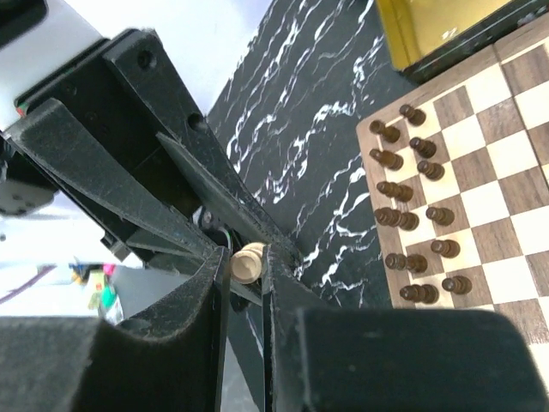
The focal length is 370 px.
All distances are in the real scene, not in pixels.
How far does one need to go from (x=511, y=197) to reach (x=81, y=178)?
0.29 metres

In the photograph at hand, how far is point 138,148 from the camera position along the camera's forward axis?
180 mm

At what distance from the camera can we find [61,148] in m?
0.14

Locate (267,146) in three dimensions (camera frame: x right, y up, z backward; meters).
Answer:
(-0.011, 0.089, -0.558)

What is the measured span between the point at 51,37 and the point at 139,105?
4.3 cm

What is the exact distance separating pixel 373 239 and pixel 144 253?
26.4cm

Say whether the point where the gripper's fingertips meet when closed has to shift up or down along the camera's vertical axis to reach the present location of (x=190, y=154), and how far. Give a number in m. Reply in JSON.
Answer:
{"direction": "up", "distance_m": 0.042}

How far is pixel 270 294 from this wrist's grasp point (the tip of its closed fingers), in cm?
5.6

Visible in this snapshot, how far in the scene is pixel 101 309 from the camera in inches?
37.74

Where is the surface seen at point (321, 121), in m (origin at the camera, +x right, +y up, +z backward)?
(0.060, 0.109, -0.484)

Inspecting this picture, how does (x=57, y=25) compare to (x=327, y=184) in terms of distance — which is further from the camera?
(x=327, y=184)

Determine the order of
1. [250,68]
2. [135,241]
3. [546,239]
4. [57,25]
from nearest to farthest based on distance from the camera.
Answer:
[57,25]
[135,241]
[546,239]
[250,68]

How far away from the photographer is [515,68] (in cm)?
30.0

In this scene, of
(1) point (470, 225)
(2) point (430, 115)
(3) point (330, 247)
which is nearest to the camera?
(1) point (470, 225)

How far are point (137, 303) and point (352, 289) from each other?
0.57 metres

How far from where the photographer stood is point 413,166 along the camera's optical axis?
13.83 inches

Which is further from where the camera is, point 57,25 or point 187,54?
point 187,54

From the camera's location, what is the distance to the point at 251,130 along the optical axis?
1.947 ft

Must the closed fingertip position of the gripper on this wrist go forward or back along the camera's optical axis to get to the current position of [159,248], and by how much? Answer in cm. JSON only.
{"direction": "forward", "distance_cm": 3.1}

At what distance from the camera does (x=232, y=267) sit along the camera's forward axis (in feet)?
0.47

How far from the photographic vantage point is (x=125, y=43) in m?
0.15

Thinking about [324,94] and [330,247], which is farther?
[324,94]

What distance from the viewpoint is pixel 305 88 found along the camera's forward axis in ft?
1.69

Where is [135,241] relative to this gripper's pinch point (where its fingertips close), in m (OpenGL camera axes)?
(-0.059, 0.001, -0.036)

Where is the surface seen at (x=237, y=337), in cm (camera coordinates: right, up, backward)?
(-5.4, -19.2, -53.8)

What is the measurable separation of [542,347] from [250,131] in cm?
45.9
